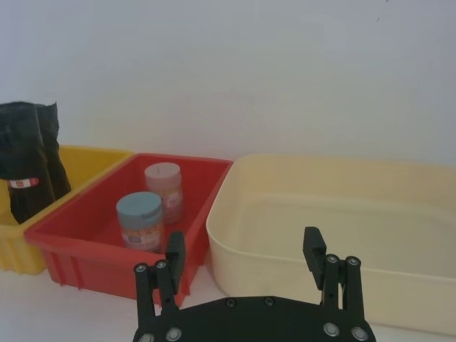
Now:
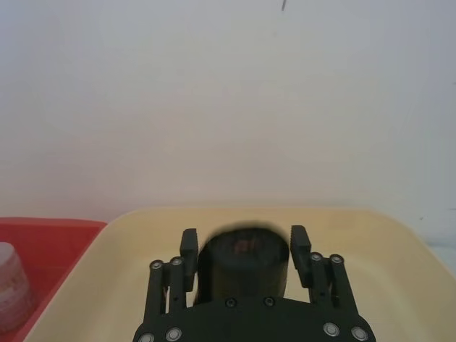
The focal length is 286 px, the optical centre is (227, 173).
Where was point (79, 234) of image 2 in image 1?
[213, 168]
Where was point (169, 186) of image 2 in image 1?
[275, 142]
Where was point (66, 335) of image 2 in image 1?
[221, 223]
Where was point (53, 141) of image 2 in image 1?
[190, 102]
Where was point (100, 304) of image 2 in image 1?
[231, 215]
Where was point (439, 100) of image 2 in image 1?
out of view
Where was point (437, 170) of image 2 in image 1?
out of view
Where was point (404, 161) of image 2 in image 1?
out of view
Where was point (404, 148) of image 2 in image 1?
out of view
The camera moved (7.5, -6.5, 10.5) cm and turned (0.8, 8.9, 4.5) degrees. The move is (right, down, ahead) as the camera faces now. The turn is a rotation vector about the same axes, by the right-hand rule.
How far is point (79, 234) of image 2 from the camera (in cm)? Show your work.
In image 1: (213, 168)
Lens distortion: small
With the camera's turn undone = (213, 168) rotated by (-0.8, -8.9, -4.5) degrees = (168, 175)
Parallax in x = 168 - 79 = 89 px
Pixels from centre = 168 - 227 = -59 px
Depth = (focal length * move right - pixels from centre * move ahead) / parallax = (286 * 7.5 - (-59) * 10.5) / 89 = (2145 - (-619.5)) / 89 = 2764.5 / 89 = 31.1 cm
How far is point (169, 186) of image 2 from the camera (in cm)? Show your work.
In image 1: (275, 142)
Lens distortion: small
With the camera's turn undone = (275, 142) rotated by (-0.8, -8.9, -4.5) degrees = (228, 145)
Parallax in x = 228 - 169 = 59 px
Pixels from centre = 228 - 227 = 1 px
Depth = (focal length * move right - pixels from centre * move ahead) / parallax = (286 * 7.5 - 1 * 10.5) / 59 = (2145 - 10.5) / 59 = 2134.5 / 59 = 36.2 cm
